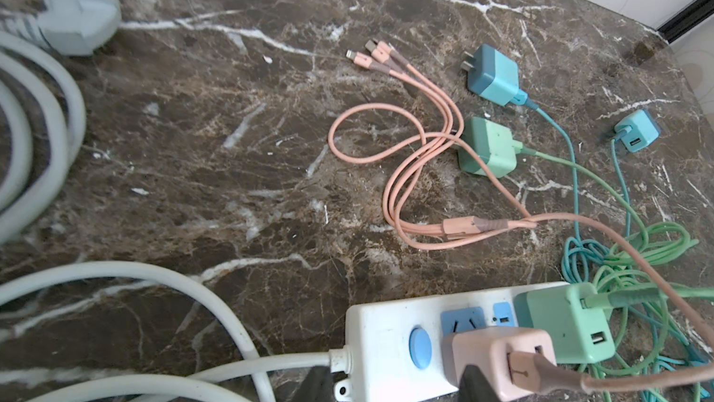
### Seen in this image, does the gripper lie right or left of the pink plug @ x=498, y=358?
Left.

### To reach the pink plug @ x=498, y=358, does the white power strip @ x=386, y=328 need to go left or right, judging by the image?
Right.

